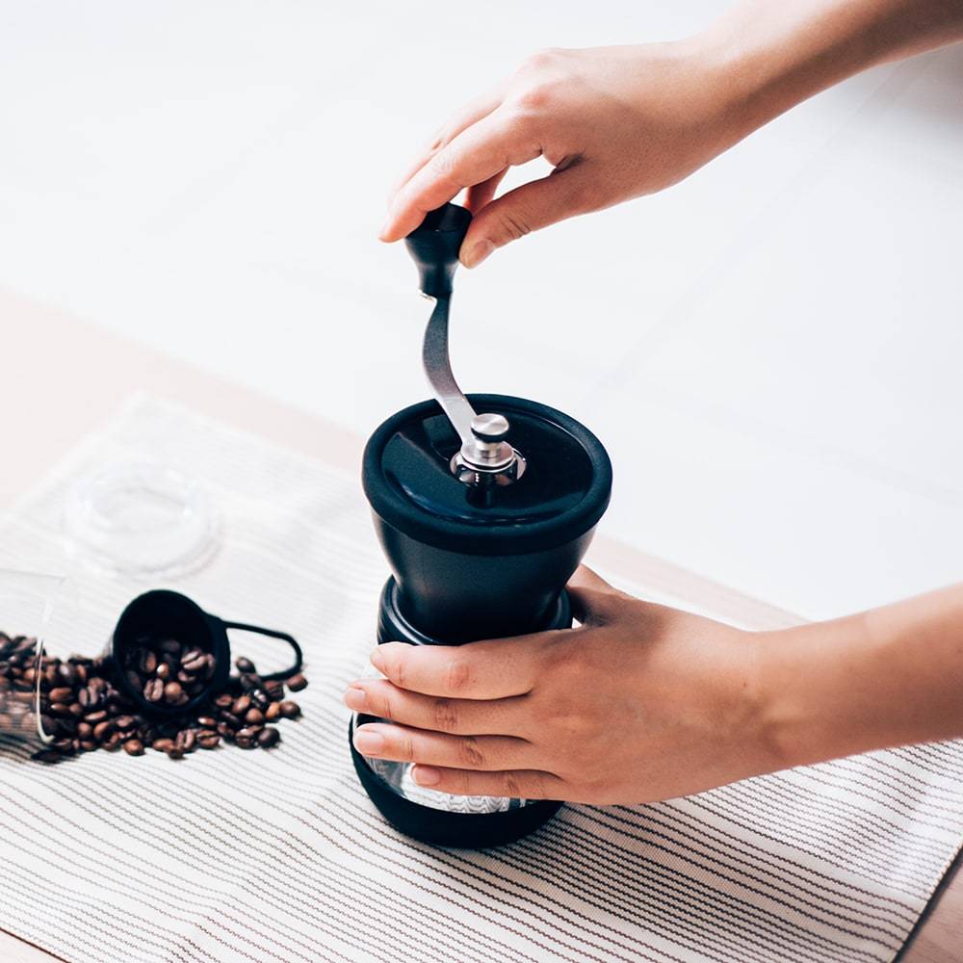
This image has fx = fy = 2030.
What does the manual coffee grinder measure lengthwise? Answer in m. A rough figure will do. around 0.23 m
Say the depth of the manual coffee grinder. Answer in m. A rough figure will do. The manual coffee grinder sits about 0.72 m away.
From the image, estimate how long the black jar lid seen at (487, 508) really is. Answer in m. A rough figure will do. Maybe 0.09 m.
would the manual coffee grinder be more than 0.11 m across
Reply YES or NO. NO
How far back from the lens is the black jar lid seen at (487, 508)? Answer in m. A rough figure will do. The black jar lid seen at (487, 508) sits about 0.73 m away.
